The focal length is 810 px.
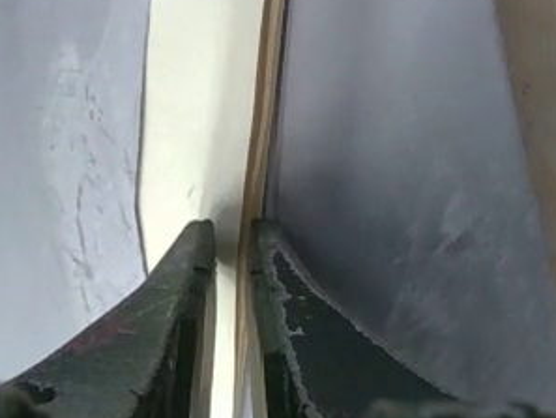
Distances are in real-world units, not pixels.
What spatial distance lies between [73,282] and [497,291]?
10.3cm

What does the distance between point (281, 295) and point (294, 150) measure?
3.9 centimetres

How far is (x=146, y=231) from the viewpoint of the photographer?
168 millimetres

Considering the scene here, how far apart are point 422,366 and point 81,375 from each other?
0.077 m

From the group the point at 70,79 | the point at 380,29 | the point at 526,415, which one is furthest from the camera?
the point at 70,79

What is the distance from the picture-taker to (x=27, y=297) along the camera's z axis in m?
0.205

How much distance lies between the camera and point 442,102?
4.78 inches

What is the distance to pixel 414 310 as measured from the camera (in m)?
0.139

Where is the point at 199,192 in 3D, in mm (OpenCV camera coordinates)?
(-15, -3, 155)

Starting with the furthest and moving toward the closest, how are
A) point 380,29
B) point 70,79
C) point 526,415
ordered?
point 70,79, point 380,29, point 526,415

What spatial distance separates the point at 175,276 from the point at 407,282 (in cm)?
4.3

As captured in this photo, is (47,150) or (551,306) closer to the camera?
(551,306)

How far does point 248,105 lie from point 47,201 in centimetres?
6.7

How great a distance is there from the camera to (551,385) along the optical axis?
13.2 cm

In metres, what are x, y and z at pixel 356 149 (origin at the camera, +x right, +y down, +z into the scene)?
(0.013, -0.010, 0.133)

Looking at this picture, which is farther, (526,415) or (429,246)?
(429,246)

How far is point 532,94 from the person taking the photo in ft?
0.376

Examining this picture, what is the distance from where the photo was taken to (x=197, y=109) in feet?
0.485

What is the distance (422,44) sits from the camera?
119 mm

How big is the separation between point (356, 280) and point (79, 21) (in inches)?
2.90

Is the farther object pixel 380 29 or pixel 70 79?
pixel 70 79

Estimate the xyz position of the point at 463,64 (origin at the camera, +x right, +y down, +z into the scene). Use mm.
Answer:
(27, -21, 117)

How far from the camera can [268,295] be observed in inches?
4.24
